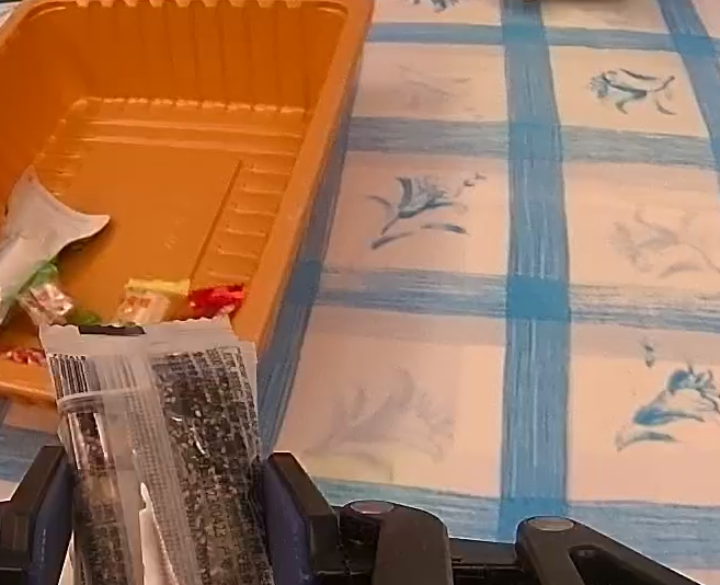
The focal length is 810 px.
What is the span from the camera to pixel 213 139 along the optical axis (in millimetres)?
448

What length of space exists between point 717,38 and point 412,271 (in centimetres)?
29.9

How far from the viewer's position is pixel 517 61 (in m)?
0.491

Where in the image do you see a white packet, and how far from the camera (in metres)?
[16,252], 0.365 metres

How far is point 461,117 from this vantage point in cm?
45.3

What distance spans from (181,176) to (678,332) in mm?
264

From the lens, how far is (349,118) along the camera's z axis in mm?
461

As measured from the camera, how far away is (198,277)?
380mm

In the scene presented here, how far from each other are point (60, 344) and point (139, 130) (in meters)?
0.339

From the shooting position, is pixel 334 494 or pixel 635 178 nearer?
pixel 334 494

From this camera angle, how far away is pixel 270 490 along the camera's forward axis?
12.6 centimetres

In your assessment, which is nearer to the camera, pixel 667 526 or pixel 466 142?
pixel 667 526

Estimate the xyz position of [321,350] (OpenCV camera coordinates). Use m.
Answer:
(-0.016, 0.025, 0.353)

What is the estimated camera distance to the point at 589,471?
0.307 meters

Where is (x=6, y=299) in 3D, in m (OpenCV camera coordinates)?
(-0.161, 0.004, 0.353)

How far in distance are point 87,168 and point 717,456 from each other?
354mm

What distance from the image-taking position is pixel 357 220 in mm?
406

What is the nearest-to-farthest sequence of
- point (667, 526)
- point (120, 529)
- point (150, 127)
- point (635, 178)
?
point (120, 529) < point (667, 526) < point (635, 178) < point (150, 127)
